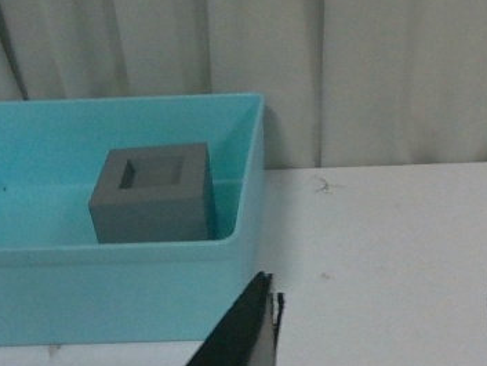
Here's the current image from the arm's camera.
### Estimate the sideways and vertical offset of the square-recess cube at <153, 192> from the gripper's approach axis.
Left by 13.9 centimeters and down by 17.5 centimeters

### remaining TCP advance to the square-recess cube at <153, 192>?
Around 29.0 centimeters

